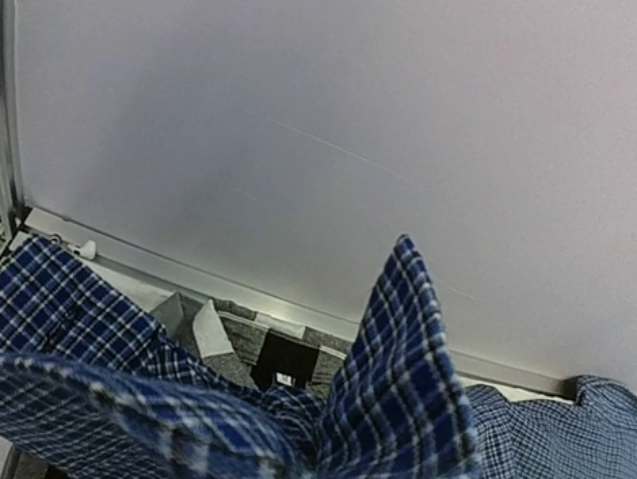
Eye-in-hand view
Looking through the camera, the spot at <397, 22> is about 218mm away.
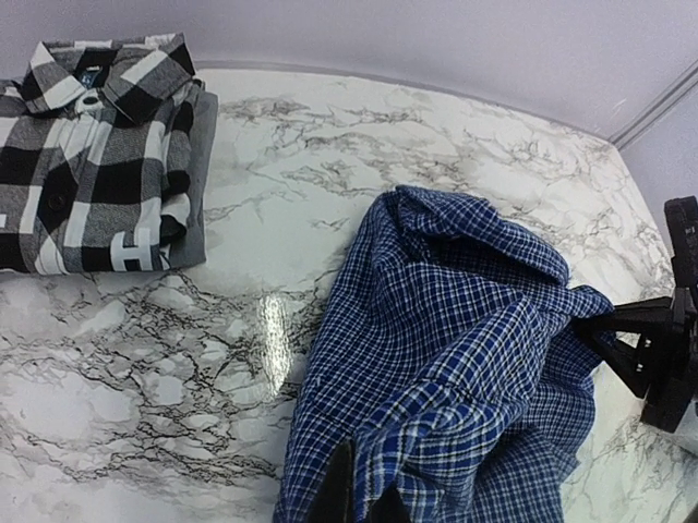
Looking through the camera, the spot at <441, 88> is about 476mm away.
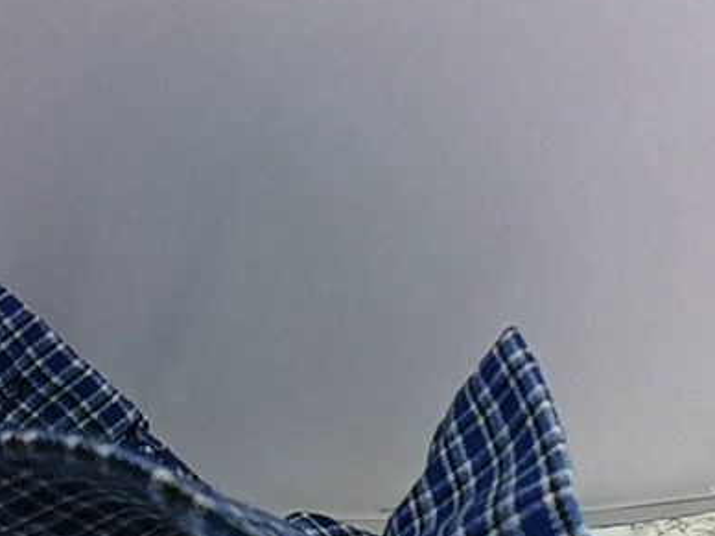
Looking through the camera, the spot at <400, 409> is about 439mm away.
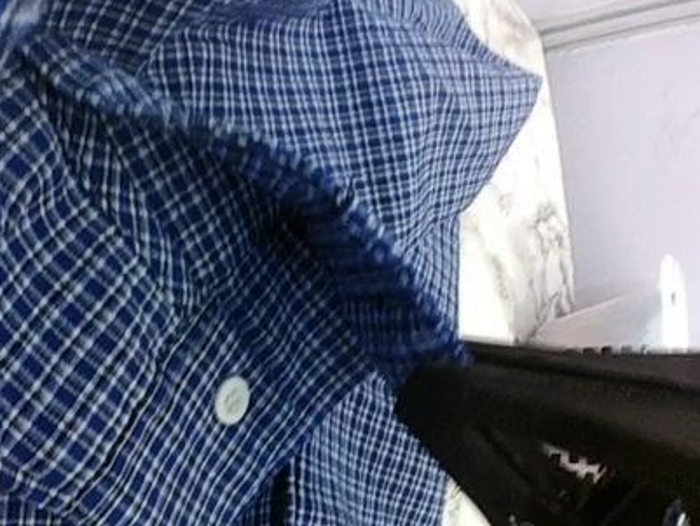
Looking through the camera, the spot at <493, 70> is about 263mm away.
